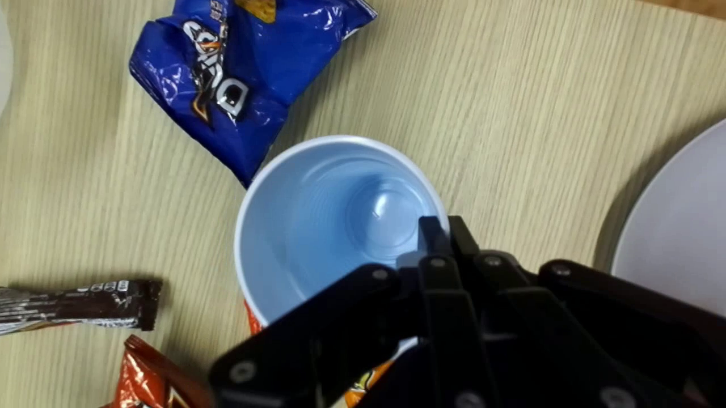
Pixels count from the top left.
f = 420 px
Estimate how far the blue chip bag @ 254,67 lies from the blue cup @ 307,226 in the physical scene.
10.7 centimetres

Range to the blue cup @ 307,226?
22.4 centimetres

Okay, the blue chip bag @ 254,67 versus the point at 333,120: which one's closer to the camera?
the blue chip bag @ 254,67

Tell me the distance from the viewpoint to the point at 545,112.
29.9 centimetres

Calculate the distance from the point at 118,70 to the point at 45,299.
16.9 centimetres

